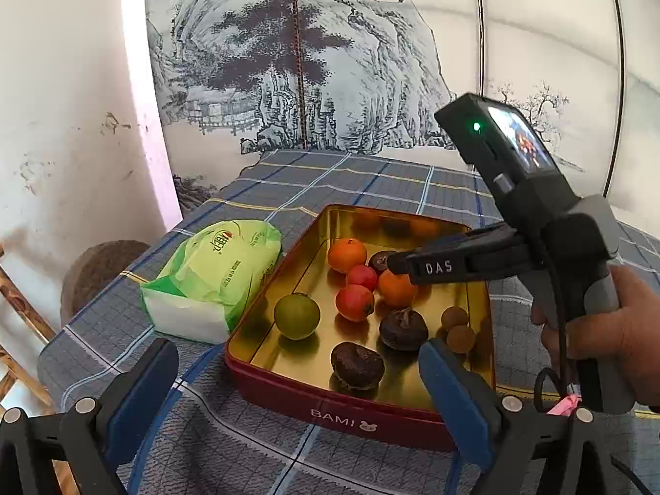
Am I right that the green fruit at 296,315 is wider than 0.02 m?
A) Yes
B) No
A) Yes

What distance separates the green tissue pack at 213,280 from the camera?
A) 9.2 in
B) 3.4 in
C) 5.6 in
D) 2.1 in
A) 9.2 in

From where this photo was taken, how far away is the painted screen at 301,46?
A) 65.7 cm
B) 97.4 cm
A) 65.7 cm

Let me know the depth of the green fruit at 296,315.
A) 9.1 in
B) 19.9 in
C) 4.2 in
A) 9.1 in

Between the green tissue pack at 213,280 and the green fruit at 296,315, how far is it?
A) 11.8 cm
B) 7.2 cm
B) 7.2 cm

